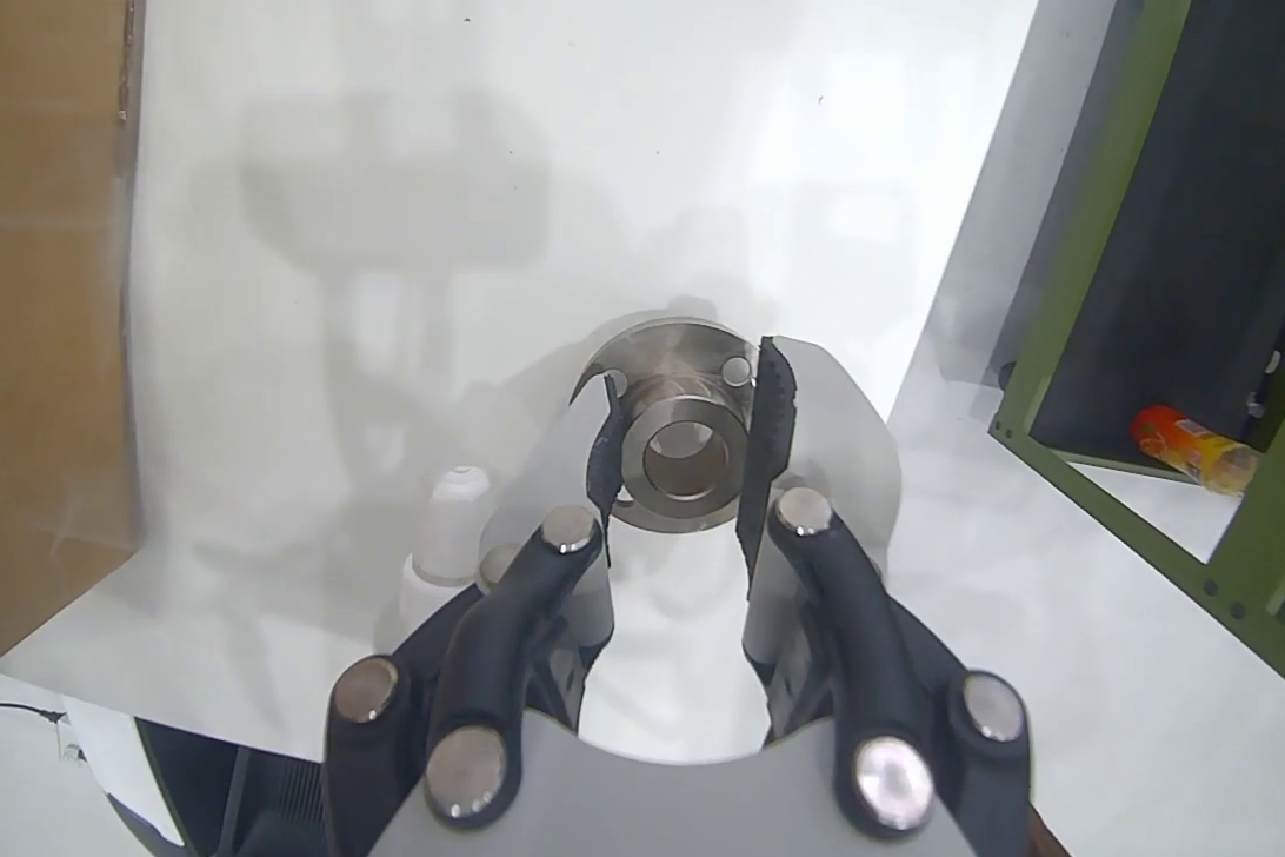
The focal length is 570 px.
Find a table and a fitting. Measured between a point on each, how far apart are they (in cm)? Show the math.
Table: pixel (548, 84), depth ≈ 13.0 cm
Fitting: pixel (679, 465), depth ≈ 12.7 cm
Offset in the image plane ≈ 9.3 cm
Depth offset = 13.0 − 12.7 = 0.3 cm
Total distance = √(offset in the image plane² + depth offset²) = √(9.3² + 0.3²) = 9.3 cm
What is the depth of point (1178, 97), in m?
0.572
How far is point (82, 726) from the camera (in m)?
0.582
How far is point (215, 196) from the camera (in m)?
0.138
